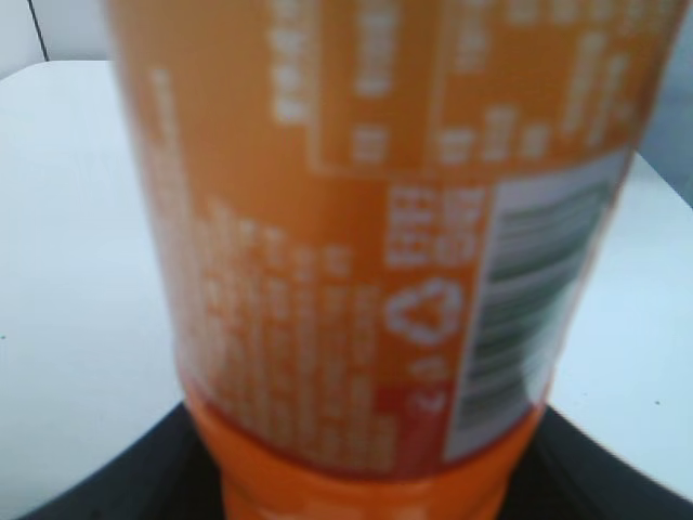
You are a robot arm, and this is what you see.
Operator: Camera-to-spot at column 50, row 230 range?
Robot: It's roughly 0.320 m from the lens.
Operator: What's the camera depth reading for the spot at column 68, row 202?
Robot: Around 0.348 m.
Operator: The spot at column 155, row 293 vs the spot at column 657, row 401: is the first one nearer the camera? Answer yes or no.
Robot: no
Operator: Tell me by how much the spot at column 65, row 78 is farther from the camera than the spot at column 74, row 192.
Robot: Around 0.198 m deeper.
